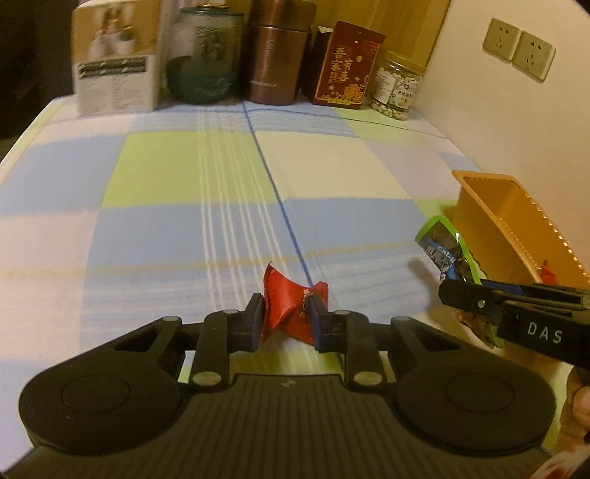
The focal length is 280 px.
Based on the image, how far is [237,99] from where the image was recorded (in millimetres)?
432

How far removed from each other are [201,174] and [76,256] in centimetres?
15.3

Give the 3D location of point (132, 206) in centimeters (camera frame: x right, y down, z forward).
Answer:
(-14.2, -2.4, 22.5)

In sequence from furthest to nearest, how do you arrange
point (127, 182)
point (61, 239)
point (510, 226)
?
point (510, 226)
point (127, 182)
point (61, 239)

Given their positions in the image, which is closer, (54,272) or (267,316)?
(267,316)

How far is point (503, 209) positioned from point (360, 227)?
0.289 m

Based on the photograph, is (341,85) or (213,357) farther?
(341,85)

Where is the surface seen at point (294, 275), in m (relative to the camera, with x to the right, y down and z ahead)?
(0.006, 0.033, 0.215)

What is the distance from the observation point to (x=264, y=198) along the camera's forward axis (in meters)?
0.270

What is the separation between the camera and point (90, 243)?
0.187m

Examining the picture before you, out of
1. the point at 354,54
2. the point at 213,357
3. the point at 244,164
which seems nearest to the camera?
the point at 213,357

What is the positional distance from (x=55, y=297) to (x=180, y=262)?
0.108m

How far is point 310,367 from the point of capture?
0.165m

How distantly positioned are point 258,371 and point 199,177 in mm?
198

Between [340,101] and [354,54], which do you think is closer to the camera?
[354,54]

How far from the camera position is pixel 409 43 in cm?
48.8

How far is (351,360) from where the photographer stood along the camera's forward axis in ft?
0.226

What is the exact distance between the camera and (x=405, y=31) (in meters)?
0.463

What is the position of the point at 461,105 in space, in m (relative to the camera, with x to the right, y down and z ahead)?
(0.397, -0.289, 0.485)

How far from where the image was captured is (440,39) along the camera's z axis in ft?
1.575

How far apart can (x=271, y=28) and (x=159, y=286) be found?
0.397 m

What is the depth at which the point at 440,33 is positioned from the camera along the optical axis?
0.472 metres

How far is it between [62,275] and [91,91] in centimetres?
29.8
